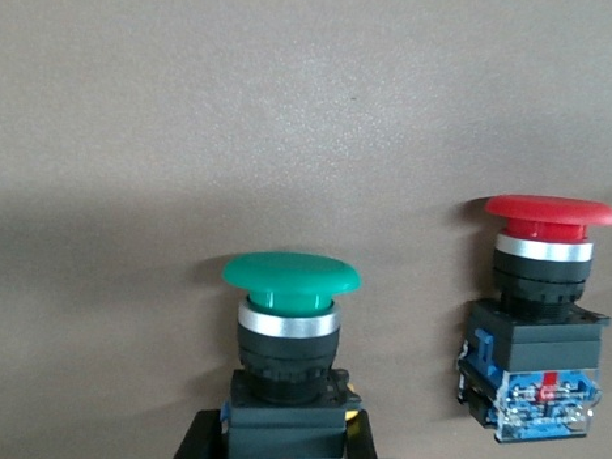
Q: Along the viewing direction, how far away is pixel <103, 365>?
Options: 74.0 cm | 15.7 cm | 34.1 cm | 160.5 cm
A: 15.7 cm
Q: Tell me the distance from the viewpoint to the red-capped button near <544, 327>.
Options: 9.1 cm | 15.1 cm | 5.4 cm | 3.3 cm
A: 15.1 cm
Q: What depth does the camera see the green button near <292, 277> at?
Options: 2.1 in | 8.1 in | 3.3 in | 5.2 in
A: 5.2 in
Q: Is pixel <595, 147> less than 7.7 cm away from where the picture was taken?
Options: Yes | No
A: No
